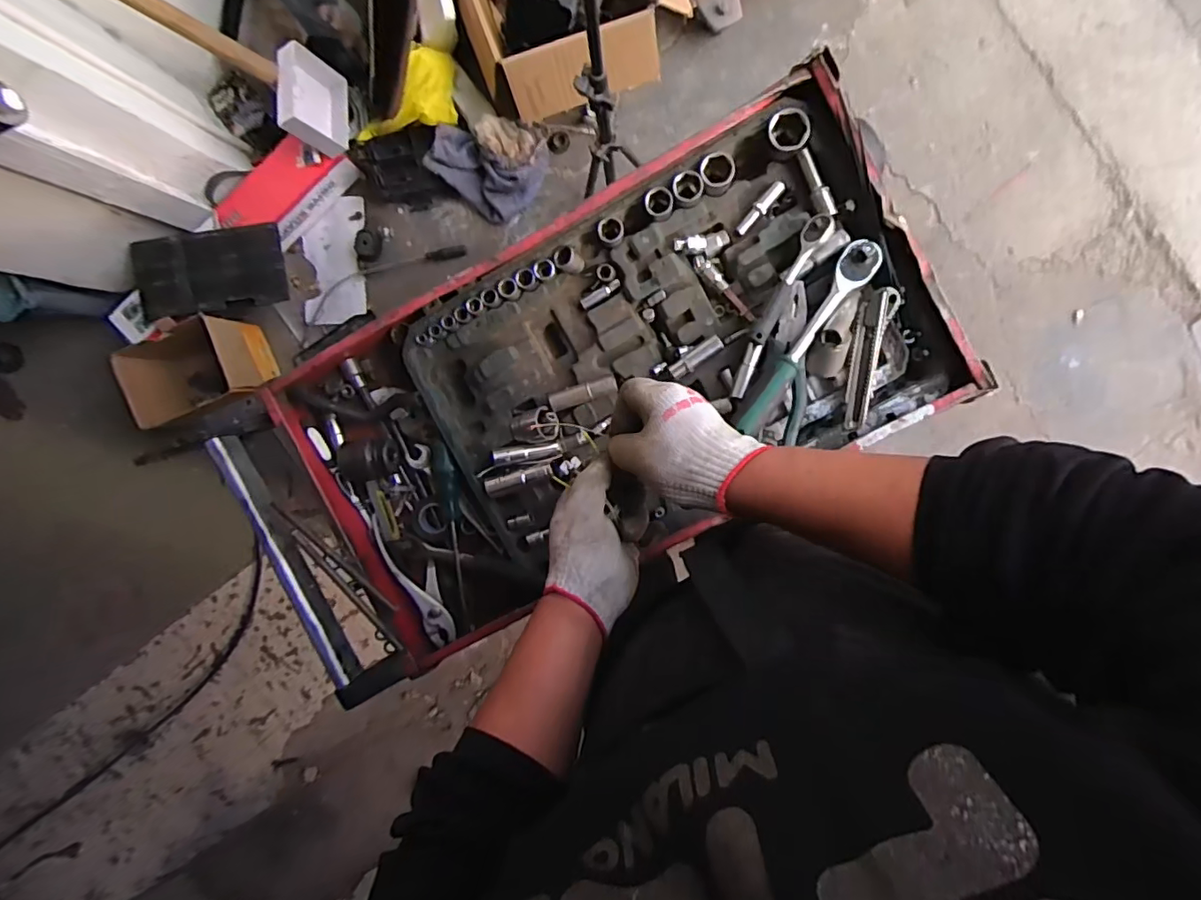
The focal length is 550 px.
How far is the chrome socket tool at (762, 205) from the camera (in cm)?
60.4
